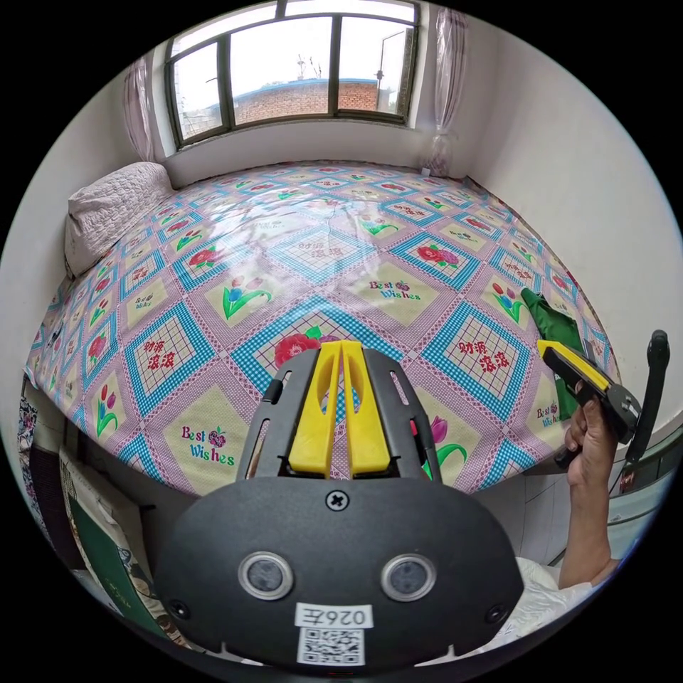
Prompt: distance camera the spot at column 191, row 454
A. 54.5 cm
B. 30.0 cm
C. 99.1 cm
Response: B

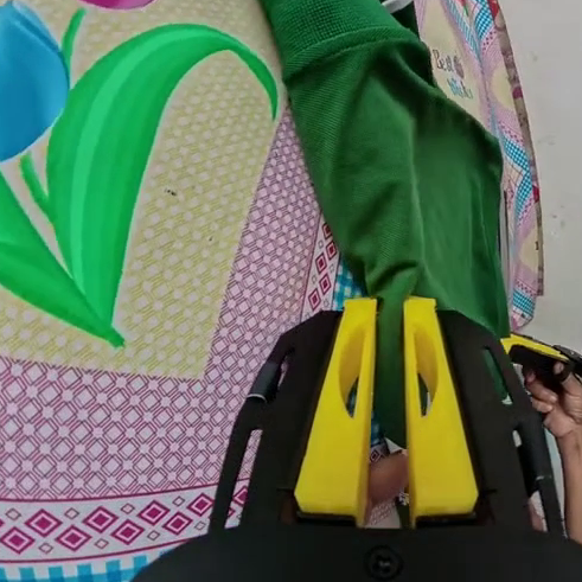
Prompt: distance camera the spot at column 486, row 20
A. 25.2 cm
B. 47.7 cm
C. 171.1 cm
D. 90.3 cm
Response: B

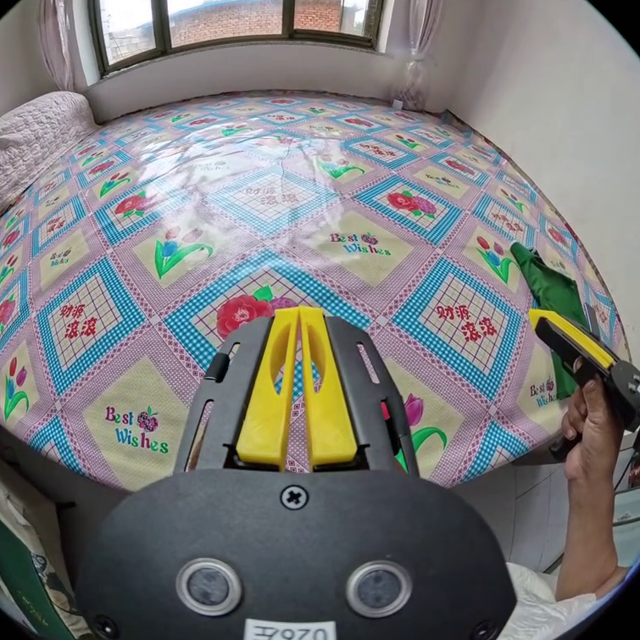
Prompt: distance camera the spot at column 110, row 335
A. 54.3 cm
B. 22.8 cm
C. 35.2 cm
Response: C

